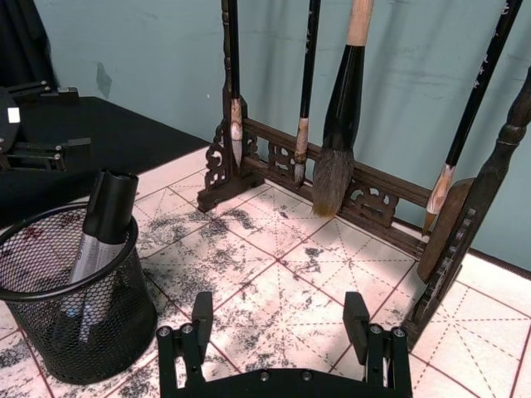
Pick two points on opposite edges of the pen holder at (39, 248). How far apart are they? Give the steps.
Actual size ≈ 12.6 cm
Edges: (57, 209), (95, 381)
Size in pixels = √((95 - 57)² + (381 - 209)²) = 176 px
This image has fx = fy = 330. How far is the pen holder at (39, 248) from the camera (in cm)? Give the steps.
Depth = focal length × actual size / size in pixels = 330 × 12.6 / 176 = 23.6 cm
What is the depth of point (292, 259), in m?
0.33
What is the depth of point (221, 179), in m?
0.40
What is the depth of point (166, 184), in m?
0.45
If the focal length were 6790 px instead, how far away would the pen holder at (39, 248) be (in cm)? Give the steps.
Depth = focal length × actual size / size in pixels = 6790 × 12.6 / 176 = 486.1 cm
